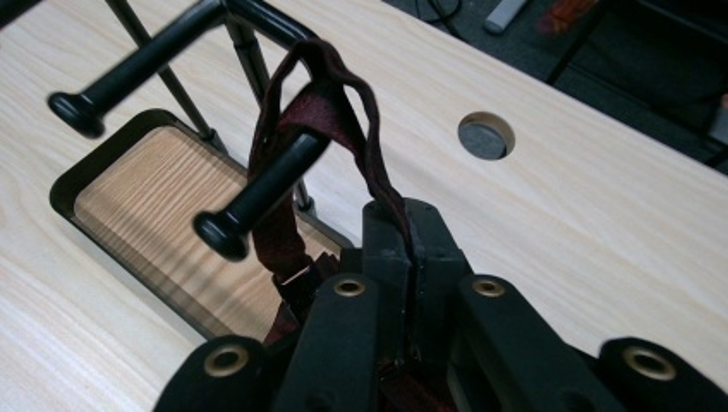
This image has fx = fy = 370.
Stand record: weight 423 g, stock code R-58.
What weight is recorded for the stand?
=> 423 g
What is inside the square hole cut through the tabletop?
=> The hole in the tabletop is round, not square, and only a dark grey area shows through it.
how about the end peg seen at x=258, y=193, is it farther than 5 in from the camera
=> no
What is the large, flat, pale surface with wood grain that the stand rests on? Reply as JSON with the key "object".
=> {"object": "table"}
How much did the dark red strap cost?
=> The photo can't show what the strap cost.
Depth-wise, how much farther is the surface at x=440, y=55 than the surface at x=459, y=268? Round it.
=> 11 in
